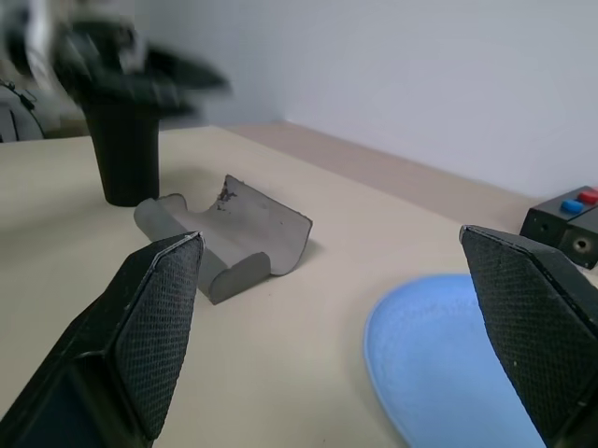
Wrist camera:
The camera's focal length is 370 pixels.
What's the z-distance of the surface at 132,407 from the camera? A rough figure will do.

About 6 centimeters

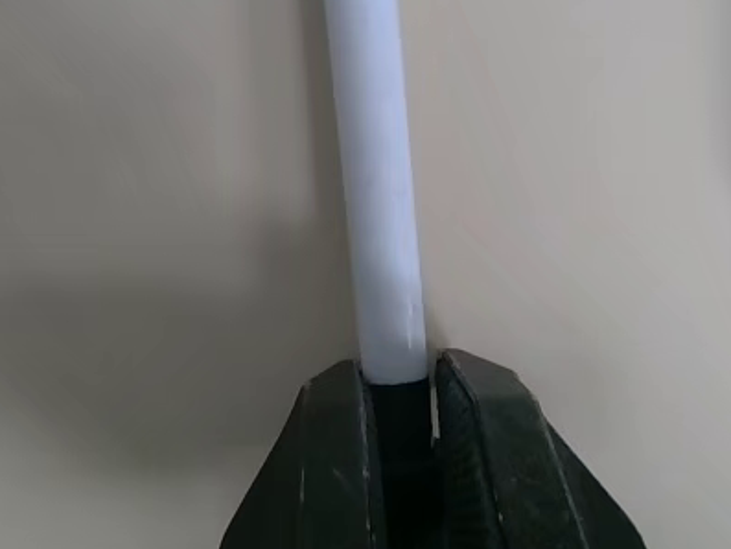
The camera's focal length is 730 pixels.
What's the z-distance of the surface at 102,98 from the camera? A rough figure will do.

About 9 centimeters

